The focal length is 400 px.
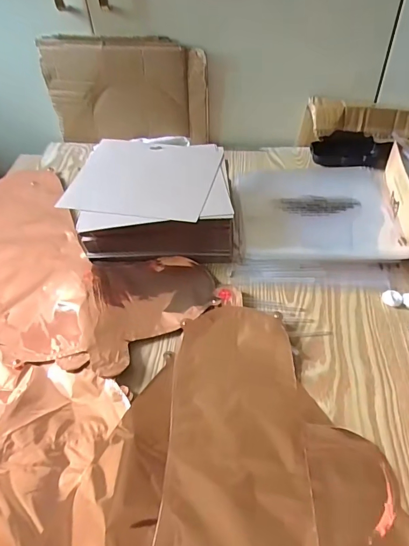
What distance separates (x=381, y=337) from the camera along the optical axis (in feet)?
1.459

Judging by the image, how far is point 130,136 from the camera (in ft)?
2.533

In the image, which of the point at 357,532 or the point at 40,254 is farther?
the point at 40,254

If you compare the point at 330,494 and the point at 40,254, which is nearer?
the point at 330,494

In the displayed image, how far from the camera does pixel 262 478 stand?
34.9 cm

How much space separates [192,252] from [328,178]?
279mm

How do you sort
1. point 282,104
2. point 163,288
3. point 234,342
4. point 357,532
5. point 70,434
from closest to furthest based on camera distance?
point 357,532, point 70,434, point 234,342, point 163,288, point 282,104

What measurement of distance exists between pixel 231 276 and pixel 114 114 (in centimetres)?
42.6

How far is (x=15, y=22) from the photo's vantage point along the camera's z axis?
3.284ft

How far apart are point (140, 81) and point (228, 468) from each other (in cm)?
62.2

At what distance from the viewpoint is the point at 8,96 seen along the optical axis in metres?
1.056

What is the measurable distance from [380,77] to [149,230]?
0.489 metres

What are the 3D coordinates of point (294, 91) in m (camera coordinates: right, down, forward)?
(0.164, -0.329, 0.718)

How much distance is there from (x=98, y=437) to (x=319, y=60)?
0.688 metres

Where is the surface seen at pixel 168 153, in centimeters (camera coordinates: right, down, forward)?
(-5.5, -18.1, 60.0)

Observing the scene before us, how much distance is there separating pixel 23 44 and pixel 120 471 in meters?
1.108

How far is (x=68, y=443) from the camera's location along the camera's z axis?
0.377 meters

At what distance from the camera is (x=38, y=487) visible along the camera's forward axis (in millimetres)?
351

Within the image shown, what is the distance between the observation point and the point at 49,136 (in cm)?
116.5

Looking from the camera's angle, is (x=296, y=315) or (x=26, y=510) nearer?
(x=26, y=510)

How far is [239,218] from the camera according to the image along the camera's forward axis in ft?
1.906

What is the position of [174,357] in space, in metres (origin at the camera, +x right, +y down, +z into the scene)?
(-0.033, 0.094, 0.438)

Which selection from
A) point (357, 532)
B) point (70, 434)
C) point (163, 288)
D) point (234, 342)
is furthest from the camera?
point (163, 288)
